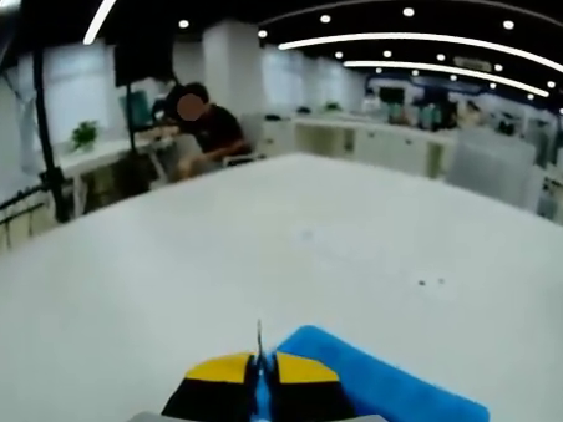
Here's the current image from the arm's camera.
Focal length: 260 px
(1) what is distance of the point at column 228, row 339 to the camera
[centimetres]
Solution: 24.1cm
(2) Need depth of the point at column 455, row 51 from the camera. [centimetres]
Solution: 330.5cm
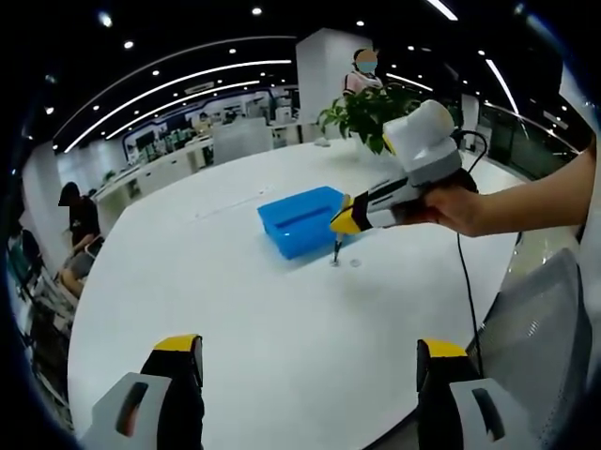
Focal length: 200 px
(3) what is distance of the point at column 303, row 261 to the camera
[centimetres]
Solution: 33.3cm
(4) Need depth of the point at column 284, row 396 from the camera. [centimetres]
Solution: 16.8cm
